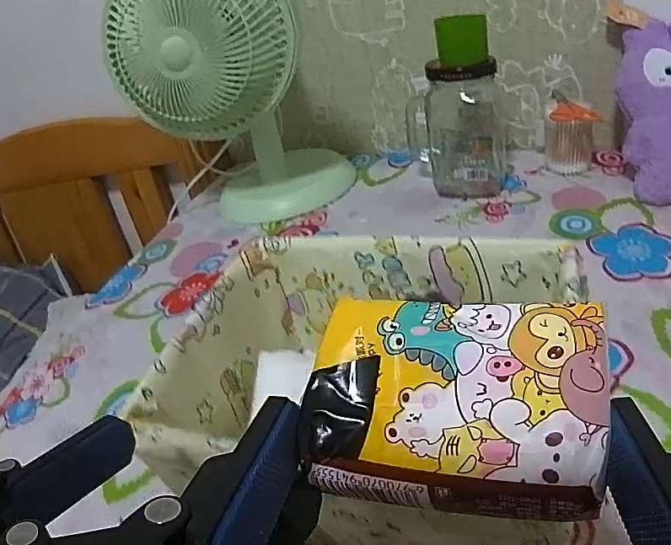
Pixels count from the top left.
(1) The point at (x=174, y=482) or the point at (x=377, y=231): which one is nearer the camera?
Solution: The point at (x=174, y=482)
(2) Say the depth of the point at (x=420, y=19).
Solution: 0.579 m
(3) Tell me if the point at (x=242, y=107) is beyond 0.3 m from the camera.
Solution: Yes
(4) closest to cam between the point at (x=137, y=265) and the point at (x=292, y=162)?
Solution: The point at (x=137, y=265)
(5) How far is the point at (x=174, y=482) to the point at (x=377, y=231)?
Solution: 0.341 m
(6) In this picture, how far from the camera is the point at (x=131, y=440)?
Solution: 0.168 m
(7) Give the 3D distance separating the point at (x=131, y=440) and the point at (x=420, y=19).
Solution: 0.576 m
